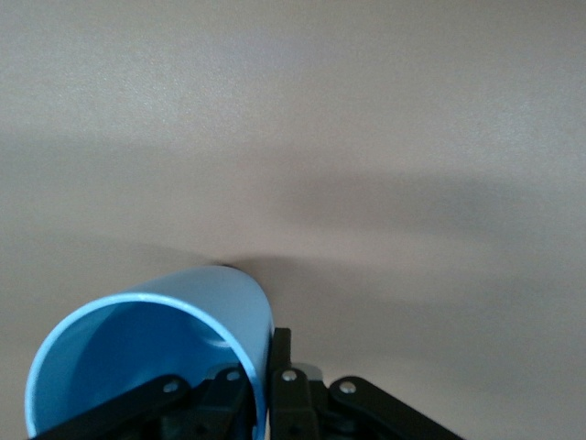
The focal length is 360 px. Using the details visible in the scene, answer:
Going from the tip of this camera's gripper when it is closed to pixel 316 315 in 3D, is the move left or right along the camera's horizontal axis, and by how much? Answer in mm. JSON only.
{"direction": "right", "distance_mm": 24}

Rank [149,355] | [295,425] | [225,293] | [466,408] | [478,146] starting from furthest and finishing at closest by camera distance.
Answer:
[466,408] → [478,146] → [149,355] → [225,293] → [295,425]

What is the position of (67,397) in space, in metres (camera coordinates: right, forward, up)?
(-0.085, 0.130, -0.065)

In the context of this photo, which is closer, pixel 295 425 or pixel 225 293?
pixel 295 425

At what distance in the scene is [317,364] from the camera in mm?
226

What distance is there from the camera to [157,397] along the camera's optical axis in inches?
4.13

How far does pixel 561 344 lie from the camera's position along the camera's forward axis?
8.57 inches

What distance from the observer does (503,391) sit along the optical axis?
22.6 cm

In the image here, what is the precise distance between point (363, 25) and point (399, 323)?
17.1 cm

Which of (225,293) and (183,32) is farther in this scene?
(183,32)

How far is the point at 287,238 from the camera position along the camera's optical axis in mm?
210

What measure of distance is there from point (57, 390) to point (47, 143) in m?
0.14

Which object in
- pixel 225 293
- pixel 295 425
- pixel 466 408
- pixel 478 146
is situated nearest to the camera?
pixel 295 425

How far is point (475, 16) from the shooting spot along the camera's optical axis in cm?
18.2

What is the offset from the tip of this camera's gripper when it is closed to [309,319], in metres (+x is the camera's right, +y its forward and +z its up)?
(0.020, 0.056, -0.001)

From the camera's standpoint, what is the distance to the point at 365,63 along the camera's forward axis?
7.41 inches

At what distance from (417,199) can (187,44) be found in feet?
0.50

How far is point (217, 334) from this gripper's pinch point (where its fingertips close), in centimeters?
5.3

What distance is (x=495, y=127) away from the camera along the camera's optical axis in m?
0.19

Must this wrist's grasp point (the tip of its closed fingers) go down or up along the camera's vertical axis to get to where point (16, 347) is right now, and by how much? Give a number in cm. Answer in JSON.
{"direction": "down", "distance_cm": 2.3}

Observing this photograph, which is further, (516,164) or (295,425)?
(516,164)

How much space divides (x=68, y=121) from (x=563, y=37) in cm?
27.1

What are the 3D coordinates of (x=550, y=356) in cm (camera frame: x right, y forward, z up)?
(16.0, 21.9, -8.4)

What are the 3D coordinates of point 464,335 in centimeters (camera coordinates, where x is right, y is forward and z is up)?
(10.5, 21.9, -7.1)

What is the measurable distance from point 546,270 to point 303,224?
0.15 metres

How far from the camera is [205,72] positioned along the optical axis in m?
0.19

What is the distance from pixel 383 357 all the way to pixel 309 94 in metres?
0.17
